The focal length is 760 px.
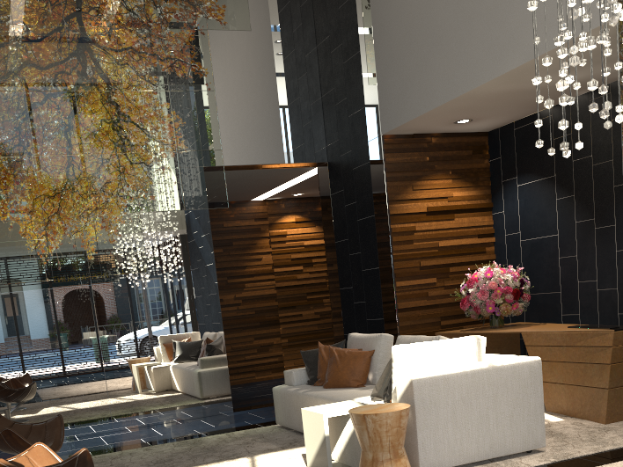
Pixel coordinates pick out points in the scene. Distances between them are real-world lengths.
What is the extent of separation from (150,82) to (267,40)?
199 cm

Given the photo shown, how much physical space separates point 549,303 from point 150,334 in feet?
14.1

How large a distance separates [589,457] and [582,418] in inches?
52.9

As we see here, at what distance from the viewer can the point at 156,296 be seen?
8.54 metres

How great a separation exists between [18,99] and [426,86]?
3.70m

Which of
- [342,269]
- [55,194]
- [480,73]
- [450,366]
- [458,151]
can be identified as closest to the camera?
[450,366]

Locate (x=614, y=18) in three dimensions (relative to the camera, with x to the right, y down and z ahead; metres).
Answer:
(1.21, -0.83, 3.36)

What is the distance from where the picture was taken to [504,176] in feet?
27.9

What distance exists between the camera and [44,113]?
7.44 metres

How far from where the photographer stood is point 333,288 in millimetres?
9598

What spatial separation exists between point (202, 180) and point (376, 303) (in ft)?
7.54

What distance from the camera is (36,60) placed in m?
7.48

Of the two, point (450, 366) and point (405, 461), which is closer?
point (405, 461)

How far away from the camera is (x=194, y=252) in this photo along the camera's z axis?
28.8 feet

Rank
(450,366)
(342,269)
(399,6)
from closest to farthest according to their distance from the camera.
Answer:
1. (450,366)
2. (399,6)
3. (342,269)

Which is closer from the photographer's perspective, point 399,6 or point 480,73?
point 480,73

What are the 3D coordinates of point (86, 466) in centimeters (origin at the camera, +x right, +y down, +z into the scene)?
(-131, 133, 423)

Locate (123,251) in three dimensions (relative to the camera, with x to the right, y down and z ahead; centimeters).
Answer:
(-183, 17, 756)

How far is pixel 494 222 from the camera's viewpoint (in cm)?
868

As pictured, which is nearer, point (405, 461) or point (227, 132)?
point (405, 461)

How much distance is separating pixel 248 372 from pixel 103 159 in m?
5.22

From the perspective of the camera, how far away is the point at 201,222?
29.0 ft

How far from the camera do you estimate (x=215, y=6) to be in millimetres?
8210
